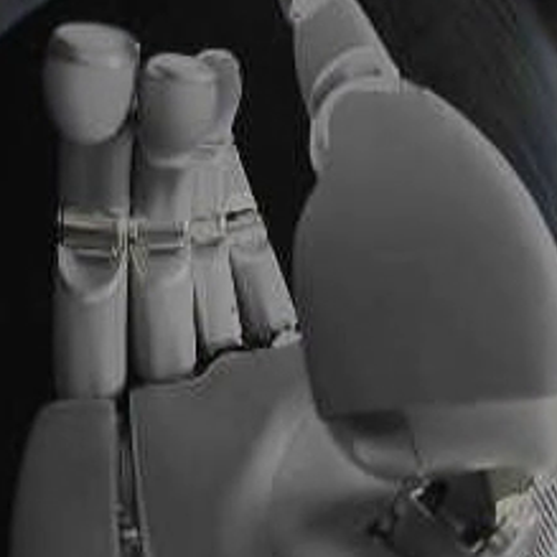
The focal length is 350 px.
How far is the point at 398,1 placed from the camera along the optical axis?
0.94 metres

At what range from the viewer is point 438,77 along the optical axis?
1.02 metres

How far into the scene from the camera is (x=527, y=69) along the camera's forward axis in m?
1.45

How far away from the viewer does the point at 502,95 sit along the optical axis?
1247 mm

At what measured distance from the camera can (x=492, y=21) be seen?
127.8 cm

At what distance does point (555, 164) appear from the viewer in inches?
60.58

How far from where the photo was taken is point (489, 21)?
1.27m
